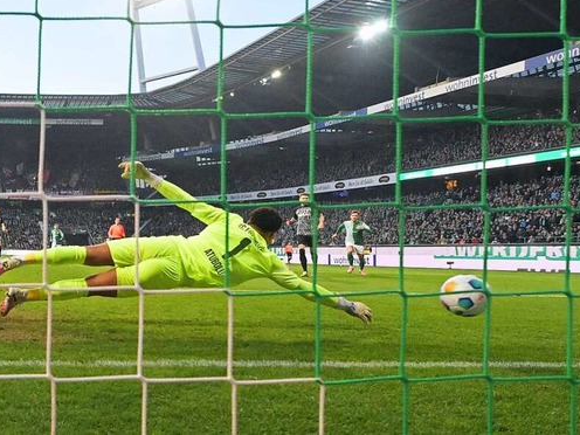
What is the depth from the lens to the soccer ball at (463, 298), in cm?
503.5
